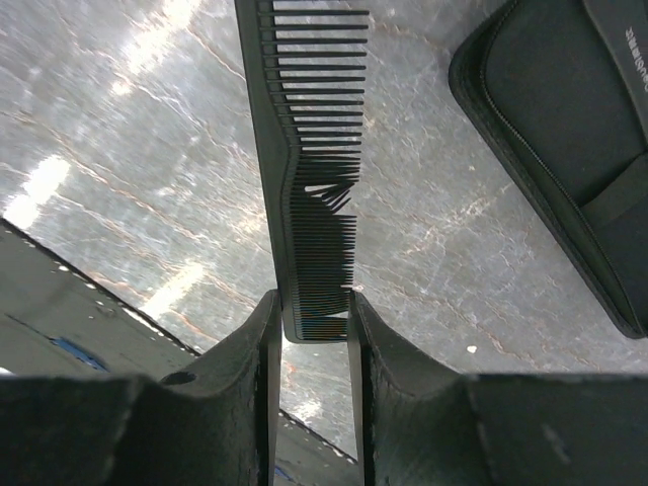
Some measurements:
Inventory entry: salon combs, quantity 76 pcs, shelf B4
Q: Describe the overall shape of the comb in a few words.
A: Long, narrow and flat
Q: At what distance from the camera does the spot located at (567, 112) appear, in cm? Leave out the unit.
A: 17.7
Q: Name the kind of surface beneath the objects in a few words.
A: Grey marbled surface
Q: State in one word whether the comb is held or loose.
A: Held
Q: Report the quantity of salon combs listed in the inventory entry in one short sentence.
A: The listed quantity is 76 pcs.
